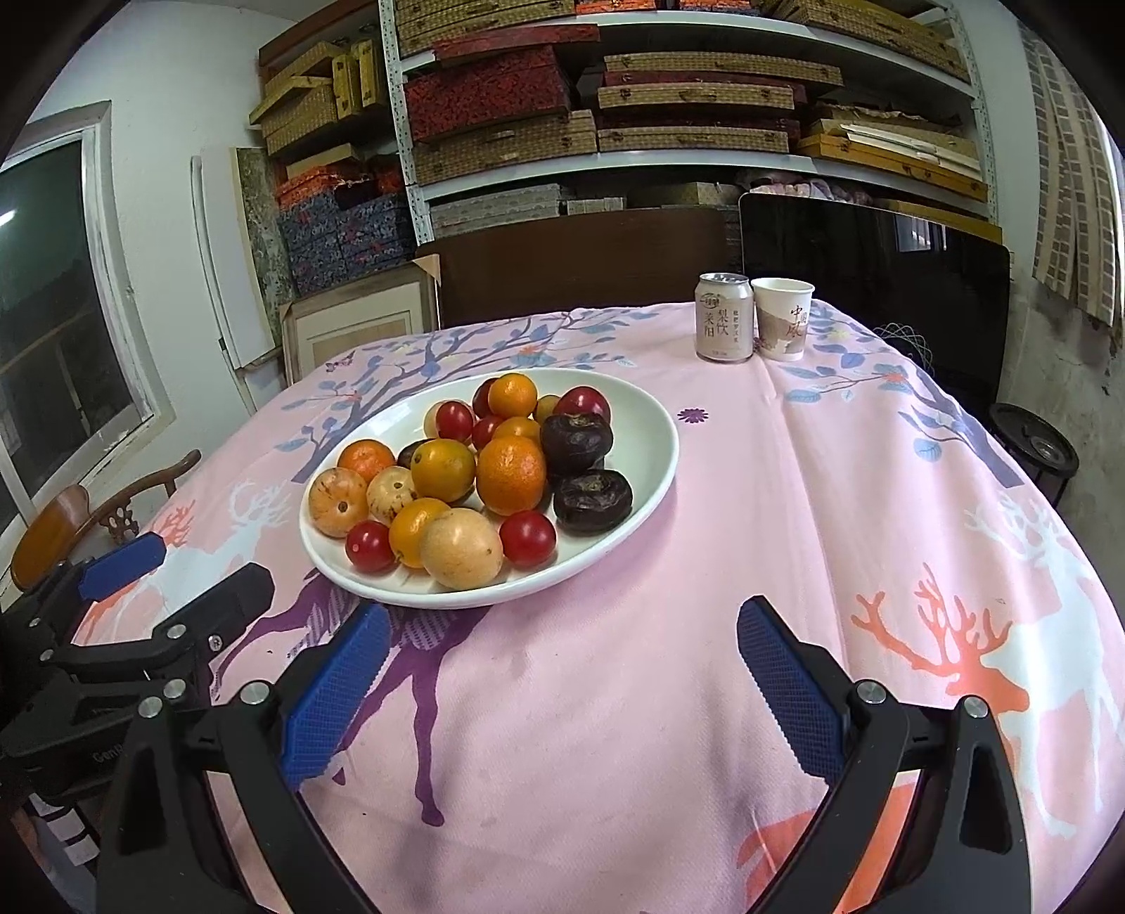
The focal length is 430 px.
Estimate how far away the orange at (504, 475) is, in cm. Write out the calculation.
True size ≈ 3.8 cm
Opposite edges: (477, 475), (545, 475)
Size in pixels = 545 - 477 = 68 px
Distance = focal length · true size / size in pixels = 430 · 3.8 / 68 = 24.0 cm
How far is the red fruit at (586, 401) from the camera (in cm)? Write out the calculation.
True size ≈ 3.4 cm
Opposite edges: (560, 398), (608, 405)
Size in pixels = √((608 - 560)² + (405 - 398)²) = 49 px
Distance = focal length · true size / size in pixels = 430 · 3.4 / 49 = 29.8 cm
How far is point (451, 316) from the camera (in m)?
1.20
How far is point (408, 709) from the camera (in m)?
0.17
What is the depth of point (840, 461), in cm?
26.1
